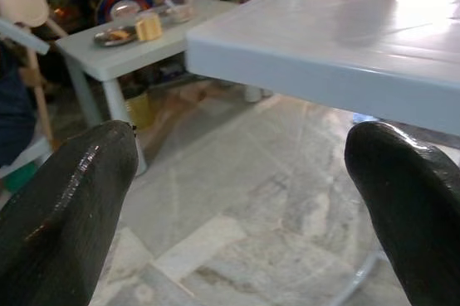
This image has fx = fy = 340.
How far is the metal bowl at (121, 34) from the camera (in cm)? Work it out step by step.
True size ≈ 15.4 cm
Opposite edges: (95, 40), (136, 32)
Apparent size = sqrt((136 - 95)^2 + (40 - 32)^2) = 42 px
Distance = focal length * true size / apparent size = 340 * 15.4 / 42 = 124.7 cm
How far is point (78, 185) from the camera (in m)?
0.07
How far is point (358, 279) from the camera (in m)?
0.90
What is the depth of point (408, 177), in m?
0.07
